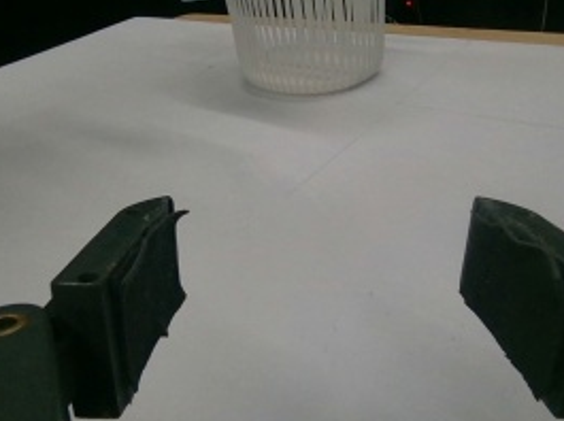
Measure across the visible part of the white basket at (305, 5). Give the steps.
True size: about 11.8 cm
Edge pixels: (233, 27), (384, 27)
Apparent size = 384 - 233 = 151 px
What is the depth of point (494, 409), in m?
0.15
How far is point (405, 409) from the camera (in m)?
0.15
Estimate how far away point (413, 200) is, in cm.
23.9
